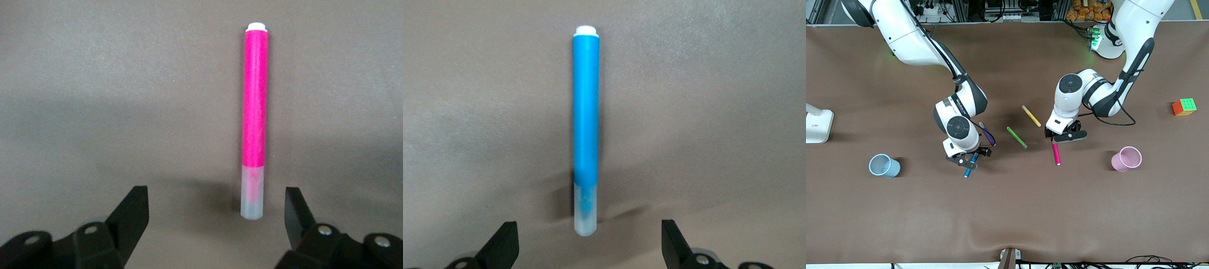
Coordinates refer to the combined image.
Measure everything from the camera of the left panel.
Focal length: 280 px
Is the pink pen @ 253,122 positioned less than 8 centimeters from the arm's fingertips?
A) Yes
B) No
A) Yes
